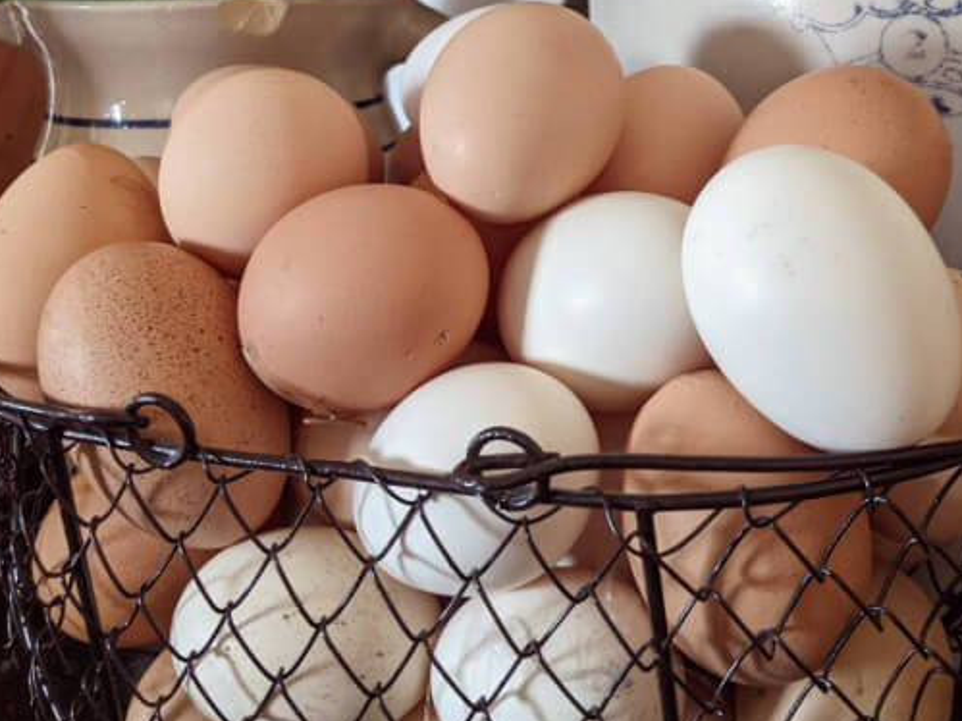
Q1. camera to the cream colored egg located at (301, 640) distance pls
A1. approx. 40.7 centimetres

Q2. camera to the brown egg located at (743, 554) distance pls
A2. approx. 38.7 centimetres

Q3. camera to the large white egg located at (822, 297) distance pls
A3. approx. 37.6 centimetres

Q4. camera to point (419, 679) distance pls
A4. approx. 41.2 centimetres

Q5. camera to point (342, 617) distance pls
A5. approx. 40.8 centimetres

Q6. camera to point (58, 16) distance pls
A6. approx. 54.8 centimetres

